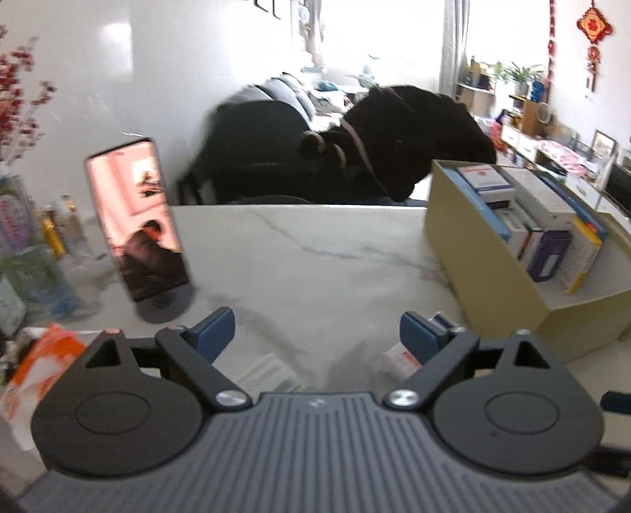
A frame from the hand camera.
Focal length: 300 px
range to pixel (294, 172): 113 cm.
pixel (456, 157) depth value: 93 cm.
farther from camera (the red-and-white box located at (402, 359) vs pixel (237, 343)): Pixel (237, 343).
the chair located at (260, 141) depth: 105 cm.
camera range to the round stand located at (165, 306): 32 cm.
